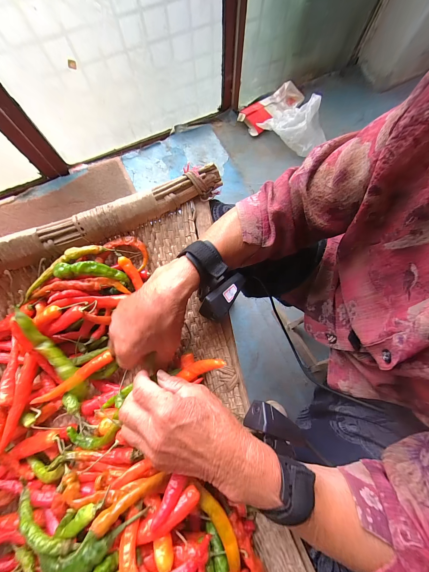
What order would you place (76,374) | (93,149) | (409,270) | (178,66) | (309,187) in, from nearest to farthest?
1. (409,270)
2. (309,187)
3. (76,374)
4. (178,66)
5. (93,149)

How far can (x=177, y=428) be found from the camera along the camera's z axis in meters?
0.197

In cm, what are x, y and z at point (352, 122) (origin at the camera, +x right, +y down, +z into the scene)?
(60.1, -71.5, 98.5)

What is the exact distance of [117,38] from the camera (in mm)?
744

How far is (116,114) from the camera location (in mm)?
951

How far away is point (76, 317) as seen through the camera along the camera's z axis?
279 mm

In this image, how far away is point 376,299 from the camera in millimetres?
271

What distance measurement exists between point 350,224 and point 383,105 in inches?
46.95

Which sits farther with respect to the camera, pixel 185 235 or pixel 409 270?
pixel 185 235

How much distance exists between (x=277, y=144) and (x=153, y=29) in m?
0.571

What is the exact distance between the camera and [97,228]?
302 millimetres

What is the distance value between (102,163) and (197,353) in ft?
3.571

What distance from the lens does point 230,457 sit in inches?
7.68

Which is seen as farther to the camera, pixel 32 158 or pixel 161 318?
pixel 32 158

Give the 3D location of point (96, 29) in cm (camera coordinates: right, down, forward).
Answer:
(-36.8, -80.0, 70.2)

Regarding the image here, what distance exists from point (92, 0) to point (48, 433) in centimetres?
109.3

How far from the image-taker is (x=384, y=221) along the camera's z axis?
231 mm

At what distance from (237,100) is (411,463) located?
1.279 meters

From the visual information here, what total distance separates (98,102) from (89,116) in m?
0.064

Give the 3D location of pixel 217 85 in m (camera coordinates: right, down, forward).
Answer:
(0.013, -0.824, 0.927)

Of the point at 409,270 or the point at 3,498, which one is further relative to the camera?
the point at 3,498

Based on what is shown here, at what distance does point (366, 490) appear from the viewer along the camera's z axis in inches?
8.75

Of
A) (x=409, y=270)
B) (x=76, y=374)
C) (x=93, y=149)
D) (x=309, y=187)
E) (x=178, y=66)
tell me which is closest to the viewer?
(x=409, y=270)
